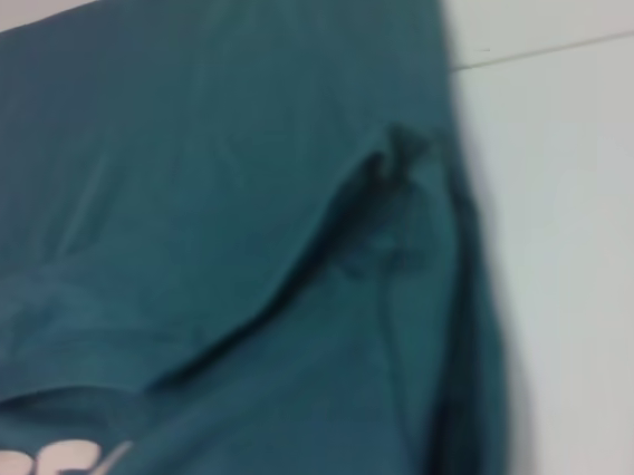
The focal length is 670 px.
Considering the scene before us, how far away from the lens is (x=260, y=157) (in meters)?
0.374

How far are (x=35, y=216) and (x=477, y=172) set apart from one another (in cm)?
27.4

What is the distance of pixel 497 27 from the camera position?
0.352 m

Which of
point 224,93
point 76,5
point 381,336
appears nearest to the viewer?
point 381,336

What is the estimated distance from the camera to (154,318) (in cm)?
34.5

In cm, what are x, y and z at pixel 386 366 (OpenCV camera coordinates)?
(2.9, 5.4, 28.1)

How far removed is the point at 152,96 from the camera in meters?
0.441

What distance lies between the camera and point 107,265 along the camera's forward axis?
1.241 feet

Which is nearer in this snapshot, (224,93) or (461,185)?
(461,185)

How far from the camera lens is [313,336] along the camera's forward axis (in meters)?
0.303

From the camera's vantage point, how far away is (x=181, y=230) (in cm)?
37.0

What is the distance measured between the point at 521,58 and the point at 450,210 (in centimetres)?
9.0

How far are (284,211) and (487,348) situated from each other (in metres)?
0.129

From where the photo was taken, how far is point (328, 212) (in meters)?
0.328

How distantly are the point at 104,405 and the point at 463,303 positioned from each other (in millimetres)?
180

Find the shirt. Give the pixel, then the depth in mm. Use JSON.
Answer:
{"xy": [234, 203], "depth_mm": 364}

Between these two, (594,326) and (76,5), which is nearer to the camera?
(594,326)

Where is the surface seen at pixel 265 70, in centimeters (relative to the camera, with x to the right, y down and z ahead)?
(-3.1, -10.0, 40.9)
